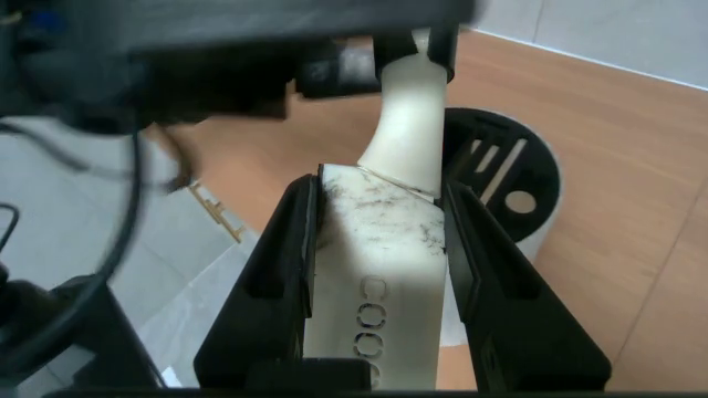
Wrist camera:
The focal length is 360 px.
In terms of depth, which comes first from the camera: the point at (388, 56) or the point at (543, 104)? The point at (388, 56).
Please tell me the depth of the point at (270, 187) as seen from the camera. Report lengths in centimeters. Approximately 58.7 cm.
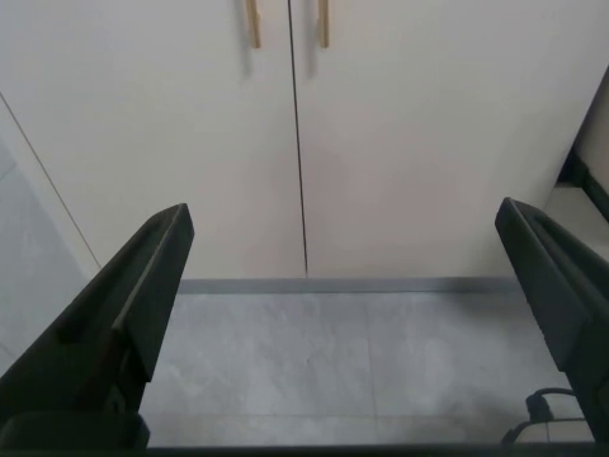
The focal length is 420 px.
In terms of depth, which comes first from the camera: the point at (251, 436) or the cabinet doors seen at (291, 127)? The cabinet doors seen at (291, 127).
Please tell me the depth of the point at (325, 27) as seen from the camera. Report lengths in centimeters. Approximately 49.1 cm.
